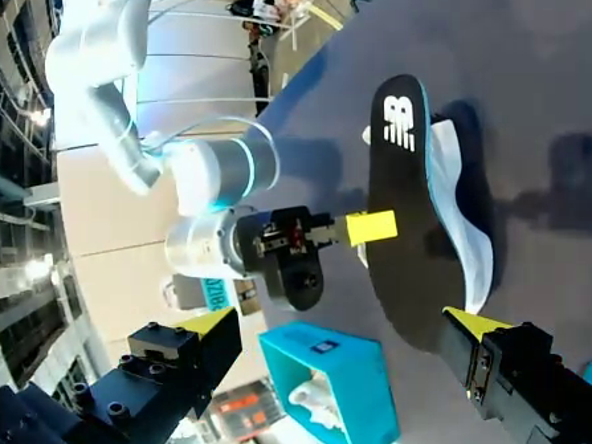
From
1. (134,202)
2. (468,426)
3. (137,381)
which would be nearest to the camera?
(137,381)

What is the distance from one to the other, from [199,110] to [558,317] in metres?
2.469

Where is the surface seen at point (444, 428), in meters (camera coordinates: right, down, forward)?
(0.275, 0.431, 0.395)

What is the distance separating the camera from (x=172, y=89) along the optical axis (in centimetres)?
203.4

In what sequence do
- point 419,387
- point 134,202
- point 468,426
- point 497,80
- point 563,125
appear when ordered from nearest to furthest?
1. point 563,125
2. point 497,80
3. point 468,426
4. point 419,387
5. point 134,202

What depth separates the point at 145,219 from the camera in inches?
80.60

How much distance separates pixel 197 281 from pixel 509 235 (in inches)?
70.67

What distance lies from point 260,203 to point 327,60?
0.517 meters

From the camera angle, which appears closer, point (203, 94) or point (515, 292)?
point (515, 292)

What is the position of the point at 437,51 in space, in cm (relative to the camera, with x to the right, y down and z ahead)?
(19.5, -24.7, 31.0)

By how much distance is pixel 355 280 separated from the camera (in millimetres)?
563

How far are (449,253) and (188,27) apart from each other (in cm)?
285.5

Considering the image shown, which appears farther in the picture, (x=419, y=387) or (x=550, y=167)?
(x=419, y=387)

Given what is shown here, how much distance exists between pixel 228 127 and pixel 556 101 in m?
2.360

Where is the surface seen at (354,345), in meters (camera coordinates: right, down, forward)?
(0.116, 0.265, 0.550)

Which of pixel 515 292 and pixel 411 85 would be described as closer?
pixel 411 85

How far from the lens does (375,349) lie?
20.47 inches

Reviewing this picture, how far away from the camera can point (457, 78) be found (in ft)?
0.974

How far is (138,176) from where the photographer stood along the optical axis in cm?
65.5

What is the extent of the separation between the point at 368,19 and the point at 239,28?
2.584 meters

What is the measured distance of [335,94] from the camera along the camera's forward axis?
0.518m

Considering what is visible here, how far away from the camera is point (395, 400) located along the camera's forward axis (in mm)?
513

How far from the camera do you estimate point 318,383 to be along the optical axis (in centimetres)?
72.0
